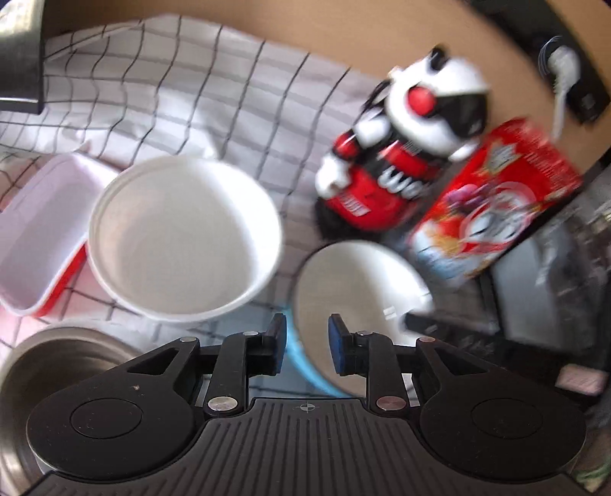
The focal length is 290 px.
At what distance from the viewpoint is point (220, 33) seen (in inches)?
8.64

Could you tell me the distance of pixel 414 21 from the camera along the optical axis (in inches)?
8.24

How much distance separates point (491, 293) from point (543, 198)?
0.571 feet

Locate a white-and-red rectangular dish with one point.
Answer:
(42, 233)

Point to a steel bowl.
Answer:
(57,363)

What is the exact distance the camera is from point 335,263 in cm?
24.7

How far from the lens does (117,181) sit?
18.7 centimetres

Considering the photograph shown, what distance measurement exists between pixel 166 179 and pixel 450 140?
0.789 feet

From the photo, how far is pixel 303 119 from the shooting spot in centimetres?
32.0

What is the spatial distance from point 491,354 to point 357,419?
0.120 m

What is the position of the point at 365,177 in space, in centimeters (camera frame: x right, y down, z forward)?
(5.5, -6.9, 25.4)

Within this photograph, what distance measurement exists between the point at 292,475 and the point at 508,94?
40.6 centimetres

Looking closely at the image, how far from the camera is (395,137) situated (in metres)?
0.222

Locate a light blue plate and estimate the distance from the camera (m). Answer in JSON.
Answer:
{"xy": [306, 363], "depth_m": 0.187}

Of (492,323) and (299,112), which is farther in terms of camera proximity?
(492,323)

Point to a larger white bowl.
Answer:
(183, 237)

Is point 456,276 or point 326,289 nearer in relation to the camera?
point 326,289

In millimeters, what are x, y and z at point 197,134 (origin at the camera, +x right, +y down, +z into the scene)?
(-117, -127, 273)

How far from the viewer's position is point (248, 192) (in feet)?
0.769

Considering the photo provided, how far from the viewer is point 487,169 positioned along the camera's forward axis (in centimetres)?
21.5

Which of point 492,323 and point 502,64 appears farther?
point 492,323
